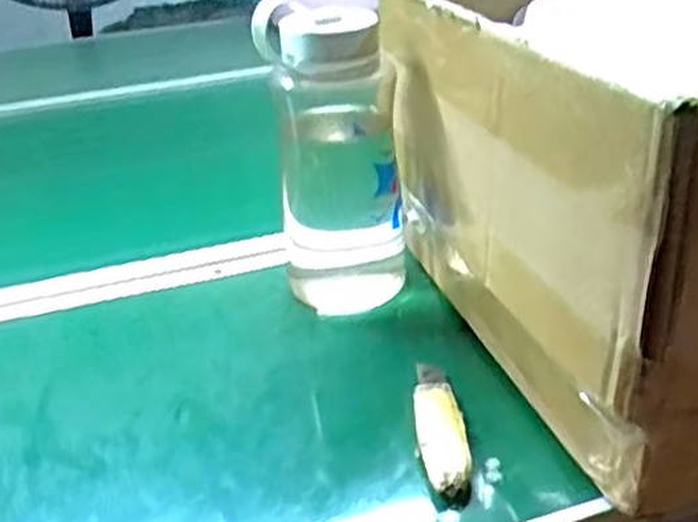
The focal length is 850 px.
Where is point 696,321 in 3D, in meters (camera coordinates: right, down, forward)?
(0.148, 0.026, 0.361)

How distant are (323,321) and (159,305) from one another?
12.0cm

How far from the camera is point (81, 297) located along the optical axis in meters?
0.635

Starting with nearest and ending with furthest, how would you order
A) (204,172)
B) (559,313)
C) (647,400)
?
(647,400) → (559,313) → (204,172)

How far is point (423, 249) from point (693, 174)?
1.063ft

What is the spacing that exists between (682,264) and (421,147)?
0.890 ft

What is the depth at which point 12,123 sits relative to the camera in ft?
3.492

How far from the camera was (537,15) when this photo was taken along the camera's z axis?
0.642 meters

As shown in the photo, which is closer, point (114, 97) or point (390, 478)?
point (390, 478)

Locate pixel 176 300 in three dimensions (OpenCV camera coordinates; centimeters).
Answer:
(-12.6, 2.9, 61.8)

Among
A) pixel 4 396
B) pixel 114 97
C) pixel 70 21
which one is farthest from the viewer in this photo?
pixel 70 21

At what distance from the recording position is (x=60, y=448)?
1.635ft

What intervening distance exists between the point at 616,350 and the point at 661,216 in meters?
0.069

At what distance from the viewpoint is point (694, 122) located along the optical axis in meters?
0.321

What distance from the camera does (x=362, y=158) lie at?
630 mm

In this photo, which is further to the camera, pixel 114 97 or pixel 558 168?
pixel 114 97

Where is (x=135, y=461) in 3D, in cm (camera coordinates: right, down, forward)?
(-12.2, 11.5, 48.3)

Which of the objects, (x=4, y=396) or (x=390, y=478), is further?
(x=4, y=396)

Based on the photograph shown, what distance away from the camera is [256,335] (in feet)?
1.899

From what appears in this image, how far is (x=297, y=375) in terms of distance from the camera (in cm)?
54.5

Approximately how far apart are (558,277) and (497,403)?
0.391 ft

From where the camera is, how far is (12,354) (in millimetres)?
572

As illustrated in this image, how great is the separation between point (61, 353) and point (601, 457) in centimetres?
35.1
